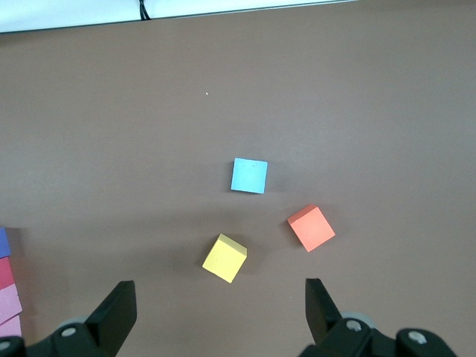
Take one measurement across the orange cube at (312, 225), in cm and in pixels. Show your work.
Physical size: about 5.9 cm
Edges: (297, 235), (324, 218)
Size in the image = sqrt((324 - 297)^2 + (235 - 218)^2) = 32 px
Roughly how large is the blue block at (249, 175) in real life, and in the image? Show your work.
Physical size: about 6.1 cm
Edges: (232, 173), (266, 178)
Size in the image = sqrt((266 - 232)^2 + (178 - 173)^2) = 34 px
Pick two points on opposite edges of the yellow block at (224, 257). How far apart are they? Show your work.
Physical size: about 6.2 cm
Edges: (211, 250), (240, 266)
Size in the image = sqrt((240 - 211)^2 + (266 - 250)^2) = 33 px
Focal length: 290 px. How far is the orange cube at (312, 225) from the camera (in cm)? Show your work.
Depth = focal length * physical size / size in the image = 290 * 5.9 / 32 = 53.5 cm
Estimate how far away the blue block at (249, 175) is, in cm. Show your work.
Depth = focal length * physical size / size in the image = 290 * 6.1 / 34 = 52.0 cm
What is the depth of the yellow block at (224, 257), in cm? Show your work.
Depth = focal length * physical size / size in the image = 290 * 6.2 / 33 = 54.5 cm
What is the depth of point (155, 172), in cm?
59.2
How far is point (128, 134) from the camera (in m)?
0.592
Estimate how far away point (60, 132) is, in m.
0.596
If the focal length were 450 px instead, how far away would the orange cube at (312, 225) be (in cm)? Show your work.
Depth = focal length * physical size / size in the image = 450 * 5.9 / 32 = 83.0 cm
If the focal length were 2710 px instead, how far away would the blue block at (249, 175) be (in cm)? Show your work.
Depth = focal length * physical size / size in the image = 2710 * 6.1 / 34 = 486.2 cm
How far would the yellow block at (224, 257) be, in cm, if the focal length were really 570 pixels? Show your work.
Depth = focal length * physical size / size in the image = 570 * 6.2 / 33 = 107.1 cm
